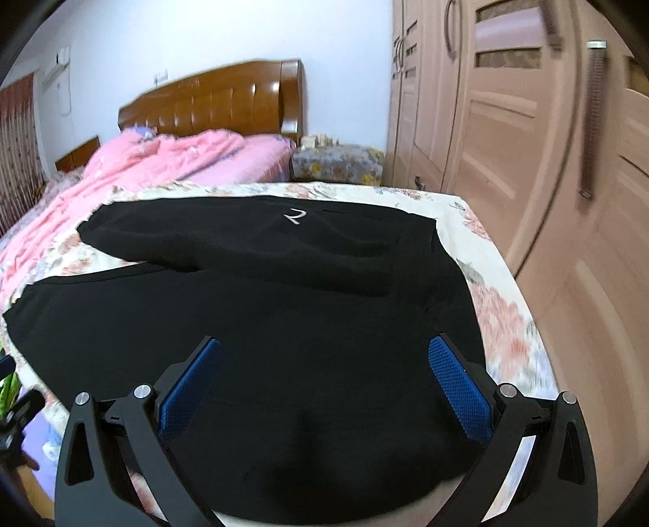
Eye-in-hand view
Input: How far off is the floral-covered nightstand from whoever took this picture? Write not visible for anything that's not in the picture.
Output: 53.2 inches
Input: Can you tell me which is farther away, the floral sheet located at (499, 308) or the spot at (319, 57)? Write not visible for anything that's not in the picture.
Output: The spot at (319, 57)
Input: Which one's further back, the spot at (401, 83) or the spot at (219, 395)?
Output: The spot at (401, 83)
Input: depth check: the spot at (495, 374) beyond the spot at (193, 403)?
Output: Yep
Input: Give a pixel on the pink quilt, and its distance along the optical axis in inches. Write not visible for anything that's not in the picture.
Output: (170, 162), 37.8 inches
Input: At which pixel can you see the wooden headboard, and how far away, in inches? Write not visible for anything that's not in the picture.
Output: (215, 99), 53.4 inches
